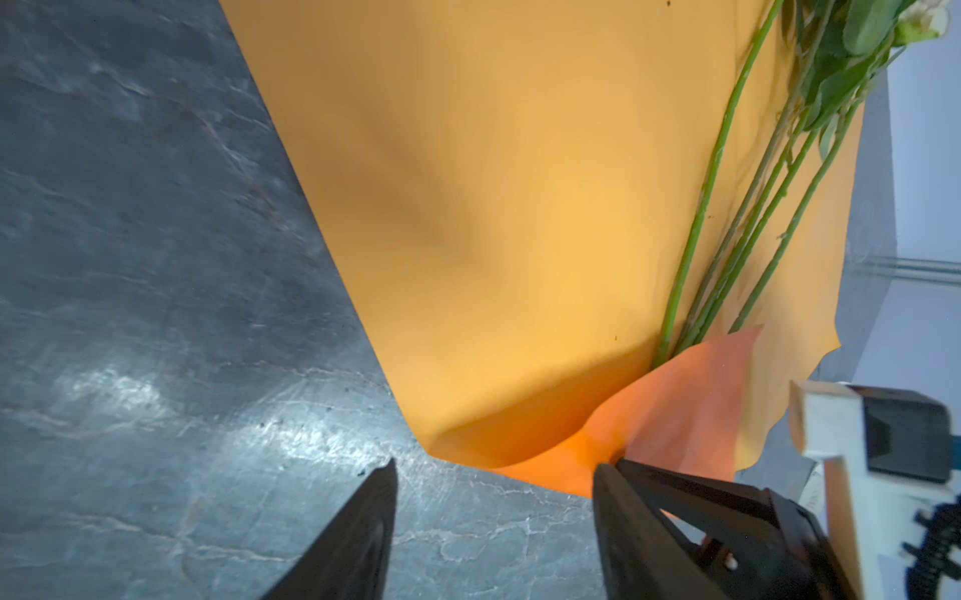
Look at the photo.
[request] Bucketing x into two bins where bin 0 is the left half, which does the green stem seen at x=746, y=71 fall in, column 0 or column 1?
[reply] Column 1.
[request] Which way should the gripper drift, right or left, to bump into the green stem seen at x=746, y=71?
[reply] Right.
